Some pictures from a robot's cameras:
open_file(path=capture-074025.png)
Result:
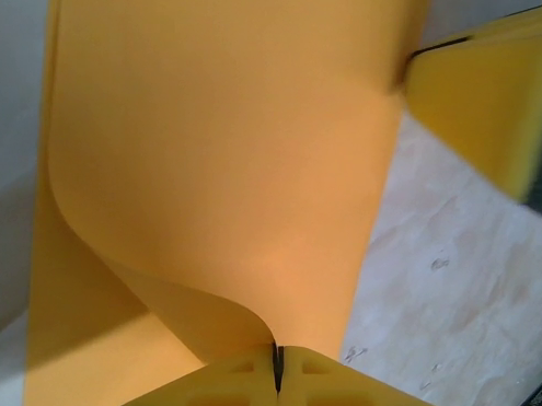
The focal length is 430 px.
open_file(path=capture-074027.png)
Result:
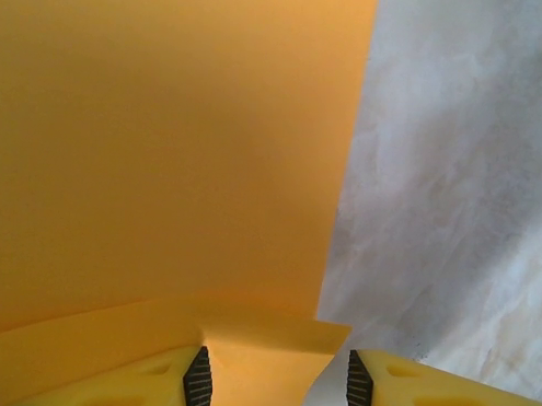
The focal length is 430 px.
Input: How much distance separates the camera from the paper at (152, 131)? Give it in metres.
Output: 0.073 m.
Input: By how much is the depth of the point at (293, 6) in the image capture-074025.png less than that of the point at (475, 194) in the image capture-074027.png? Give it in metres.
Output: 0.053 m.
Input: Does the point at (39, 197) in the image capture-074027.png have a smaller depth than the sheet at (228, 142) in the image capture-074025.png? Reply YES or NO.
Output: YES.
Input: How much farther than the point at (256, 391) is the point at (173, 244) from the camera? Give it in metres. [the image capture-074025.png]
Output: 0.030 m.
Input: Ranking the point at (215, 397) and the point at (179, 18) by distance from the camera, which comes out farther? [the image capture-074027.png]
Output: The point at (215, 397).
